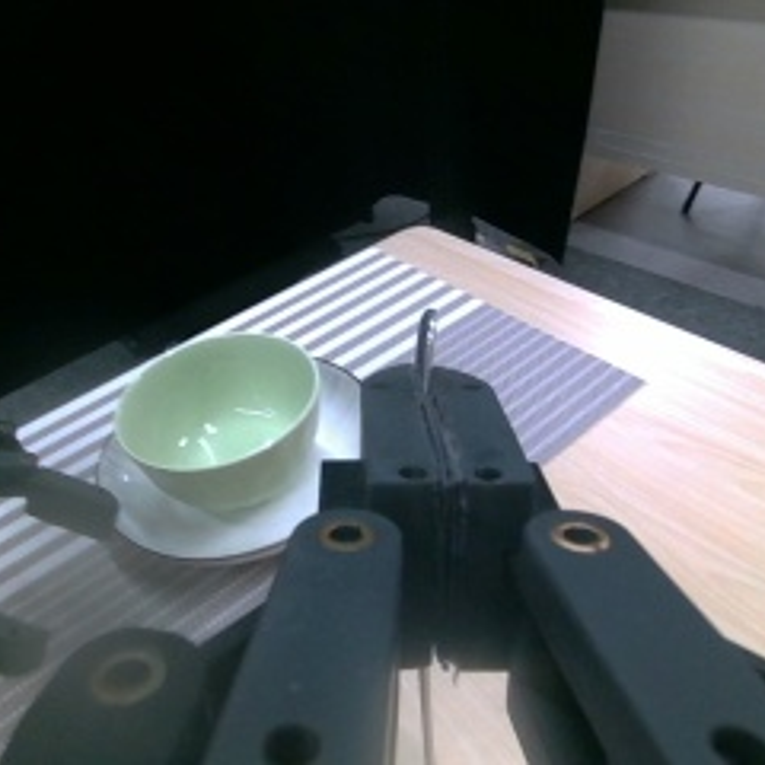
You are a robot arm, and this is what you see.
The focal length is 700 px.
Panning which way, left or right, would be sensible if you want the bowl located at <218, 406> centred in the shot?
left
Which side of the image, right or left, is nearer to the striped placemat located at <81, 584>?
left
